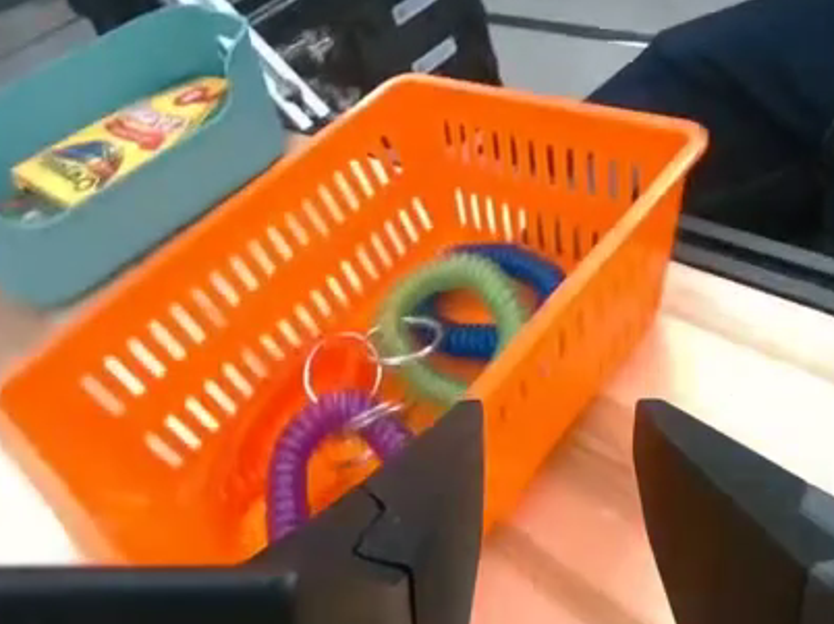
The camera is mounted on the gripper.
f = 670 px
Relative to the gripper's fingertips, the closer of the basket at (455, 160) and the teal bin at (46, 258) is the basket.
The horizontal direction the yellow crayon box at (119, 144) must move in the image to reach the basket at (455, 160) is right.
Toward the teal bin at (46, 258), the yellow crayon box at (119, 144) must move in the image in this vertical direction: down.
